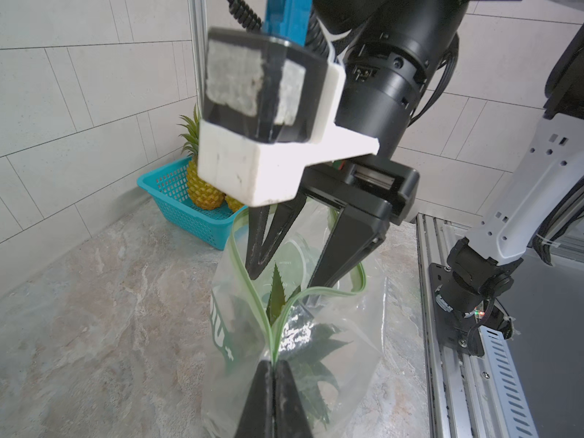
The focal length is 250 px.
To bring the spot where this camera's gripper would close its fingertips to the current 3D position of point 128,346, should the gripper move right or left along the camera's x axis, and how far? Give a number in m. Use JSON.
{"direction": "left", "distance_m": 0.247}

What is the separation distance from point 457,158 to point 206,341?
721 mm

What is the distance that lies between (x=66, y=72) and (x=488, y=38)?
0.82 metres

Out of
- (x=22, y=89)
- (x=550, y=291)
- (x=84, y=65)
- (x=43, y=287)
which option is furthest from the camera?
(x=550, y=291)

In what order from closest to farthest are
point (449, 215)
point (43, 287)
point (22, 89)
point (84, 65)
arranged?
point (22, 89) < point (43, 287) < point (84, 65) < point (449, 215)

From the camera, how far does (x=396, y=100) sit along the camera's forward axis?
149 mm

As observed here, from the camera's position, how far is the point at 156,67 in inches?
23.18

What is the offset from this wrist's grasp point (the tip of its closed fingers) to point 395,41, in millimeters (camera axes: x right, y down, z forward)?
(66, -151, 58)

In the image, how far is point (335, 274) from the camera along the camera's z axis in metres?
0.15

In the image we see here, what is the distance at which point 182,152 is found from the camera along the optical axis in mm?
746

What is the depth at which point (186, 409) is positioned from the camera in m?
0.31

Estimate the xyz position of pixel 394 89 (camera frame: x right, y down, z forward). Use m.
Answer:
(0.058, -0.069, 0.148)

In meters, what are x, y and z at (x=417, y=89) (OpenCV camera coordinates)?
(0.074, -0.072, 0.155)

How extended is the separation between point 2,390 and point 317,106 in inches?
19.89

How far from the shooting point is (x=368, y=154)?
0.450ft

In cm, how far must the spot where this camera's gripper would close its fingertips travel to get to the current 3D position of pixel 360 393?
32.9

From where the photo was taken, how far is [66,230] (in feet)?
1.59

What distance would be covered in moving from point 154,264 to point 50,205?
0.732 ft

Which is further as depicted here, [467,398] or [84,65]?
[84,65]

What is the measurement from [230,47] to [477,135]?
75.3cm

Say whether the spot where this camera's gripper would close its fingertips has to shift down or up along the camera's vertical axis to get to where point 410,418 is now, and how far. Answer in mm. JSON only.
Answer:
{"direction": "down", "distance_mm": 210}

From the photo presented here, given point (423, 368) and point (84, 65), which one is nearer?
point (423, 368)

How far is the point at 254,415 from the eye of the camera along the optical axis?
6.3 cm

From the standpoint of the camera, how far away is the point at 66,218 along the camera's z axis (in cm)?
47.9

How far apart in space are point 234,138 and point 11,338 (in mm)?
522

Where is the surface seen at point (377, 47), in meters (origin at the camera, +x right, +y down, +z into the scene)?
(0.051, -0.097, 0.156)
